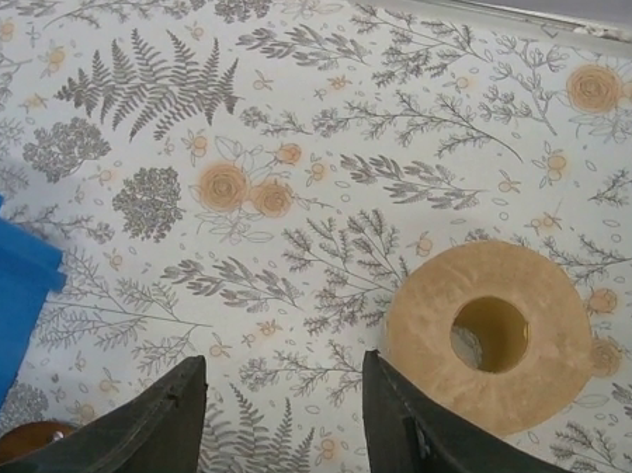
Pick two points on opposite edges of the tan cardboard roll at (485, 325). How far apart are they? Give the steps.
Physical size ≈ 10.3 cm
Edge pixels: (410, 275), (580, 389)
Size in pixels = √((580 - 410)² + (389 - 275)²) = 205 px
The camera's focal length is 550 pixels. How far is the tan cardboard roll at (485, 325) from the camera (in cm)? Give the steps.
Depth = focal length · physical size / size in pixels = 550 · 10.3 / 205 = 27.6 cm
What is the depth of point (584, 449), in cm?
37.0
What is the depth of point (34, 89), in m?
0.467
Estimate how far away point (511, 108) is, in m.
0.417
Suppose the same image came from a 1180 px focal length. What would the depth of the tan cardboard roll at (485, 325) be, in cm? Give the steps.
Depth = focal length · physical size / size in pixels = 1180 · 10.3 / 205 = 59.3 cm
